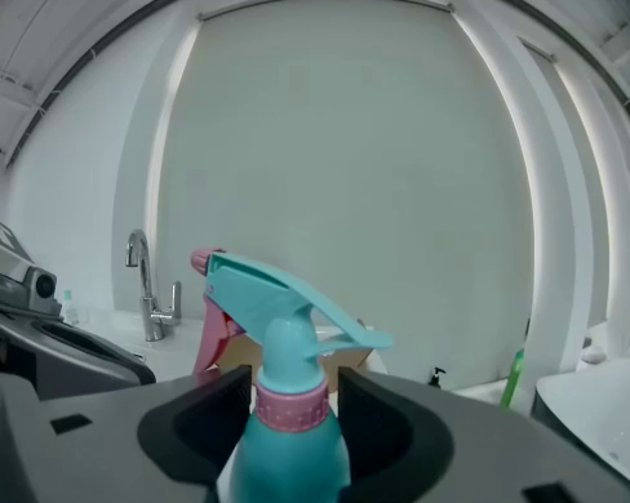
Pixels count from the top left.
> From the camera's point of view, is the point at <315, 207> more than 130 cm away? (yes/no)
no
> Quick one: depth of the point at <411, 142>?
about 62.0 cm
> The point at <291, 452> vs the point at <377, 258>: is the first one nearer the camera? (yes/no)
yes
